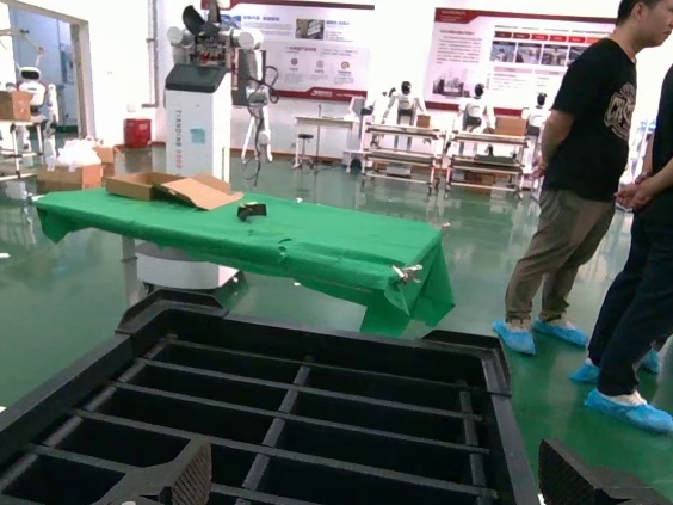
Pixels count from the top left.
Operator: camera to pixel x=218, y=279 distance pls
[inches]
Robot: Pixel x=218, y=279 sits about 93.8 in away.
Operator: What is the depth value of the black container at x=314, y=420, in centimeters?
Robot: Maybe 35.2 cm.
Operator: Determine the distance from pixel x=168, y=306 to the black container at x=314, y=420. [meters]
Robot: Estimated: 0.195 m.
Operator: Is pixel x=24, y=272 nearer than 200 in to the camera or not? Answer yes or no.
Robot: yes
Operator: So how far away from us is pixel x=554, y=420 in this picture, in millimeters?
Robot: It's roughly 1710 mm from the lens.
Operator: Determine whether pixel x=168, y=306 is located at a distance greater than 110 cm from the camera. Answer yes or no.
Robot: no
